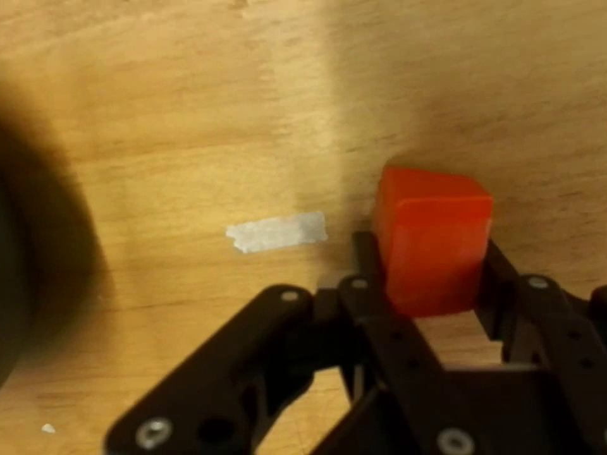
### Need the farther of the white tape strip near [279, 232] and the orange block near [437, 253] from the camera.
the white tape strip

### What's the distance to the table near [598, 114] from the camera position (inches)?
roughly 5.7 inches

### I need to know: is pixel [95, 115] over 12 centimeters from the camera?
yes

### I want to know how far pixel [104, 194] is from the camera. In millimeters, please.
roughly 203 millimeters

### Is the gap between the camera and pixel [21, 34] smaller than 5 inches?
no

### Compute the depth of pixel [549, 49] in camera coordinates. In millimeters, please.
roughly 142 millimeters

